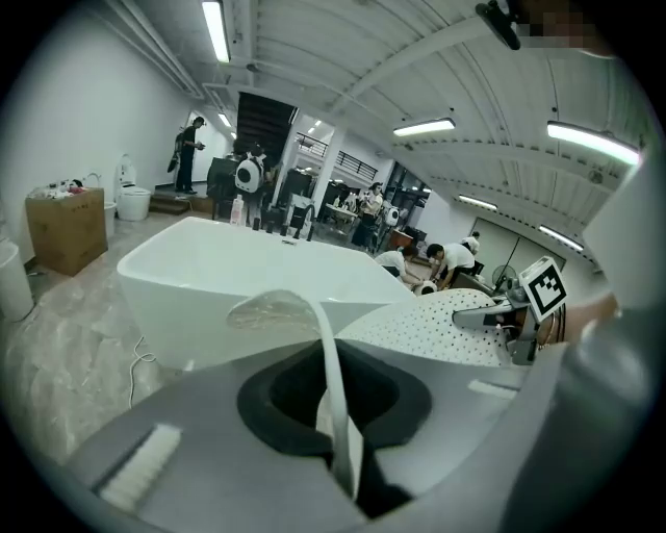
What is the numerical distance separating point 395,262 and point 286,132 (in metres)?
4.235

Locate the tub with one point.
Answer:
(229,280)

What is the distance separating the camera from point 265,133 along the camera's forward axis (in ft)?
10.889

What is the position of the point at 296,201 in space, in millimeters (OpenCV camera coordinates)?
(-686, -1267, 2948)

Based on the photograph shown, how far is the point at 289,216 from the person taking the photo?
118.97 inches

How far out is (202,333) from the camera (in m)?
0.516

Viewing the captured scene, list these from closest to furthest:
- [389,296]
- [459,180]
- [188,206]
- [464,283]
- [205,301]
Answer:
[205,301], [389,296], [464,283], [188,206], [459,180]

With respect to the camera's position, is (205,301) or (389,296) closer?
(205,301)

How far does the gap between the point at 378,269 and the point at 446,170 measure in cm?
445.2

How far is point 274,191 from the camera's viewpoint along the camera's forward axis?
10.960 feet

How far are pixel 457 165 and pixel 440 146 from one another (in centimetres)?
82.5

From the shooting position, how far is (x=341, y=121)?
9.214 feet

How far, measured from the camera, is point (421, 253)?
611.9 centimetres

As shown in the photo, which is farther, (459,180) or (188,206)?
(459,180)

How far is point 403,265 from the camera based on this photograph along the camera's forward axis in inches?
79.05

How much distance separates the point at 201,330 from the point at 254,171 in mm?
1805

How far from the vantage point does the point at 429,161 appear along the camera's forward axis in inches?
136.43

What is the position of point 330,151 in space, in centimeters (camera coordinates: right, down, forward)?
(-0.8, -255.4, 307.5)
